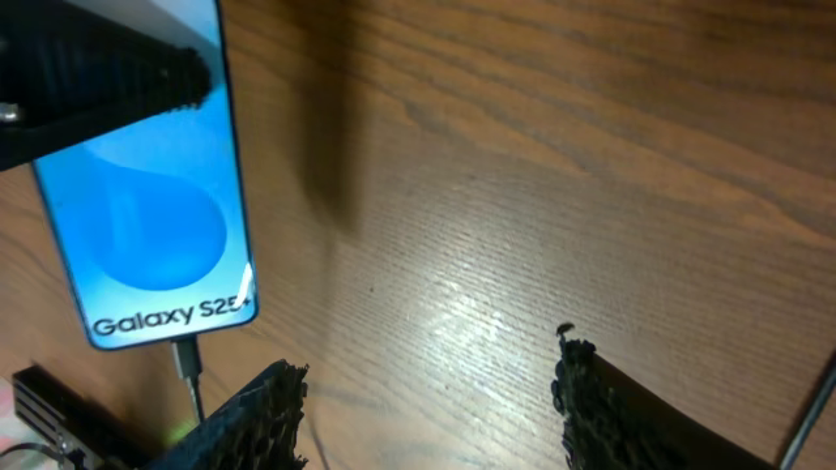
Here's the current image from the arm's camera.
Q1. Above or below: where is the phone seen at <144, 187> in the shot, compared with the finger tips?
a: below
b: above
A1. b

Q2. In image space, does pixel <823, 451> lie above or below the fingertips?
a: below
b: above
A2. a

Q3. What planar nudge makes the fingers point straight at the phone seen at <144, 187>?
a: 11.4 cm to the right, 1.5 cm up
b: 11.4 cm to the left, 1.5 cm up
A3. b

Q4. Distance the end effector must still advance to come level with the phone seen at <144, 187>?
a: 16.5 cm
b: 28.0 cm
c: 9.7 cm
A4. c

